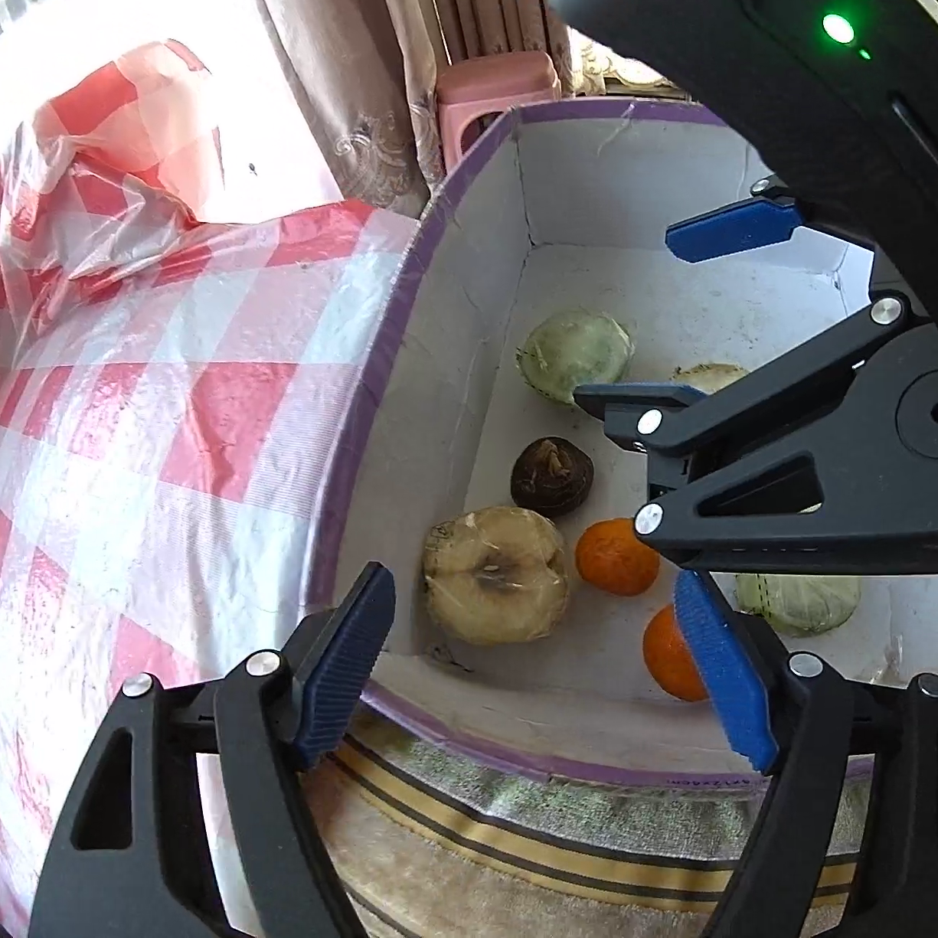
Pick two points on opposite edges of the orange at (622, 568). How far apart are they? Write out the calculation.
Real size ~ 3.7 cm
Opposite edges: (589, 527), (641, 592)
Size in the image = sqrt((641 - 589)**2 + (592 - 527)**2) = 83 px
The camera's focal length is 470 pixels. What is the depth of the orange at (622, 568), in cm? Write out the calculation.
Distance = focal length * real size / size in the image = 470 * 3.7 / 83 = 21.0 cm
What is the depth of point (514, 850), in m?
0.094
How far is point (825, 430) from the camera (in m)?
0.070
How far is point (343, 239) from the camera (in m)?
0.187
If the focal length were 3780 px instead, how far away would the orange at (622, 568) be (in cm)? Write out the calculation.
Distance = focal length * real size / size in the image = 3780 * 3.7 / 83 = 168.5 cm
